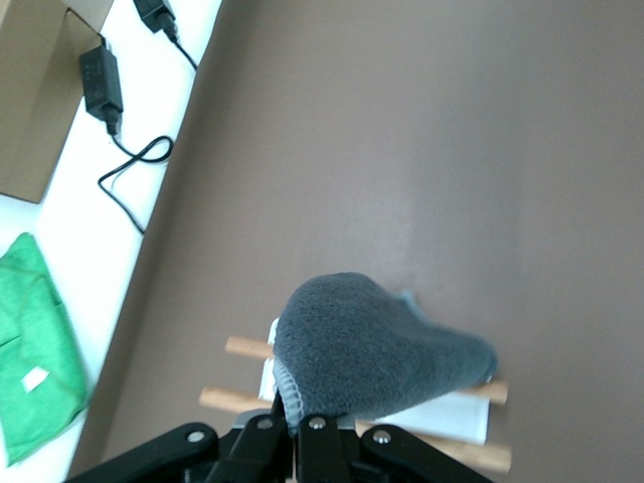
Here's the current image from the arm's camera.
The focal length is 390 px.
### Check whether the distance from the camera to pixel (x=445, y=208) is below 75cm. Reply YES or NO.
YES

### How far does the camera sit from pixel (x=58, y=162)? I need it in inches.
23.5

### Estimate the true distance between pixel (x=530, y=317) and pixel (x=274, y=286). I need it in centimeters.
27.6

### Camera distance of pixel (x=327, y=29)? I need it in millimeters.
519

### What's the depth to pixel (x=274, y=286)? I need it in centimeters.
46.2

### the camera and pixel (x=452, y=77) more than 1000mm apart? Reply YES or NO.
NO

